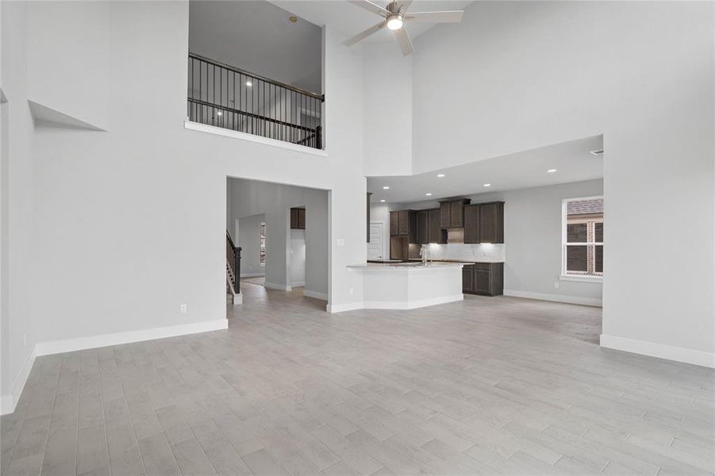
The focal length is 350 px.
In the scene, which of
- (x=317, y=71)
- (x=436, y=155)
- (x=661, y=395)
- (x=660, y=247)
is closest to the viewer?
(x=661, y=395)

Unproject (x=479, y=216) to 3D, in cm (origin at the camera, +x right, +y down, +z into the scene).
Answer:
(316, -56, 900)

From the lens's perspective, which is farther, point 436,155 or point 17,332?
point 436,155

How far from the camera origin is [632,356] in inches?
151

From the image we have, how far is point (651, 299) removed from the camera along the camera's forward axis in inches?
152

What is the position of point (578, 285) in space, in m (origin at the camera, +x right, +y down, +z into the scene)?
(4.71, 1.00, 7.41)

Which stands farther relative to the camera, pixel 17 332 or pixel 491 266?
pixel 491 266

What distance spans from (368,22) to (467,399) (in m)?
6.22

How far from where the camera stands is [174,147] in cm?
465

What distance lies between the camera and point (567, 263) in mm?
7727

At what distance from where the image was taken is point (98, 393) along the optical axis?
9.35 ft

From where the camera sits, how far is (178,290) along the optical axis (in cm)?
464

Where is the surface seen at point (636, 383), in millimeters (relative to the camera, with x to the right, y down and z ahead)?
(2458, 1285, 3076)

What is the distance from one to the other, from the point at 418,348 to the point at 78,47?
4.97m

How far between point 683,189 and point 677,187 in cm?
5

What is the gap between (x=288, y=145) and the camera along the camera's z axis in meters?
5.77

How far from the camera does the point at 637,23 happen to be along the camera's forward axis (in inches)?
155

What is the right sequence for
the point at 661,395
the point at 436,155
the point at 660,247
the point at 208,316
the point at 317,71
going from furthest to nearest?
the point at 317,71 > the point at 436,155 > the point at 208,316 > the point at 660,247 > the point at 661,395

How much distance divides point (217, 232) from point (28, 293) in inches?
81.3

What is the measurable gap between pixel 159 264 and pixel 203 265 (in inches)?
21.6

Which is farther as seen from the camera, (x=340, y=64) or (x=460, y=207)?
(x=460, y=207)

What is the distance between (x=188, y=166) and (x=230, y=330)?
234 centimetres

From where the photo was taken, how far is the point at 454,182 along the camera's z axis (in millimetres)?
7316
